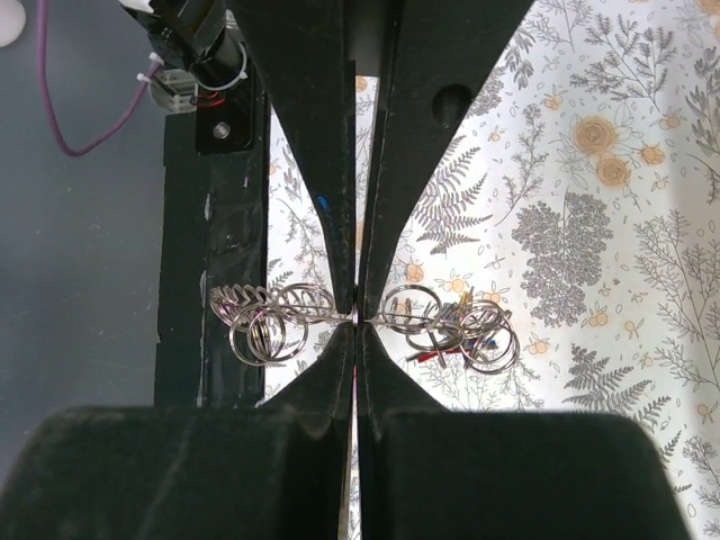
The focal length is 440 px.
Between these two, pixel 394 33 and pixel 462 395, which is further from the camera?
pixel 462 395

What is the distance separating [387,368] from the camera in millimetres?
101

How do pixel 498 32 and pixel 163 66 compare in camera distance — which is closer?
pixel 498 32

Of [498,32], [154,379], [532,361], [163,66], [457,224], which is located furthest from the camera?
[163,66]

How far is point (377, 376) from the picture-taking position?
0.096 meters

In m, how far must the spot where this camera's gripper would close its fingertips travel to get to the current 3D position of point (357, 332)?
0.018

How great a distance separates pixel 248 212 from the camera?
0.486 meters

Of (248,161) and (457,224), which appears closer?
(457,224)

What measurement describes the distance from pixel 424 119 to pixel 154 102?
543 millimetres

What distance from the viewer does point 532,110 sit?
0.444 metres

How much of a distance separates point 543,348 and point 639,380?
0.084 meters

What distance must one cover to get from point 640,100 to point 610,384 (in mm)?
274

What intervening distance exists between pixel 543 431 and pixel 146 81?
61.9 centimetres

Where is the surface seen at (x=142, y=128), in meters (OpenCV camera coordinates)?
(-0.264, -0.177, 0.531)

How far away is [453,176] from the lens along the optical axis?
44.9cm

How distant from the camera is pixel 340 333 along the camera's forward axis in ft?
0.428

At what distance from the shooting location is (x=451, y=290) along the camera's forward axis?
1.412 ft

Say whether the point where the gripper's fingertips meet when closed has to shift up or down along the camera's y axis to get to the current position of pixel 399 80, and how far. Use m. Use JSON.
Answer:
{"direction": "up", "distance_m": 0.057}

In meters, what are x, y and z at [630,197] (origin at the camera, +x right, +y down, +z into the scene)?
(0.255, -0.073, 0.414)

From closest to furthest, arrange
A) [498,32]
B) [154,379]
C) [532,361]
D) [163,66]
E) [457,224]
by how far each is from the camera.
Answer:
[498,32]
[532,361]
[457,224]
[154,379]
[163,66]

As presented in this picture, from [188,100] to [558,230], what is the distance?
0.439m

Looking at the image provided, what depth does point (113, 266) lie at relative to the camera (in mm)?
508

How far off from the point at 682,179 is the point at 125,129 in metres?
0.607

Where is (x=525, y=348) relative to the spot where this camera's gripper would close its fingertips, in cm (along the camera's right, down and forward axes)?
(15.5, 4.9, 26.0)

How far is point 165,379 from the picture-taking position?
1.543 ft

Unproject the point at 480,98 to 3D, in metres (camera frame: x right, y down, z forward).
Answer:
(0.125, -0.183, 0.456)

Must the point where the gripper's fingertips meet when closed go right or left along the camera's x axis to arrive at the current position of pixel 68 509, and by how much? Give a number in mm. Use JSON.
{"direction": "left", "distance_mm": 18}
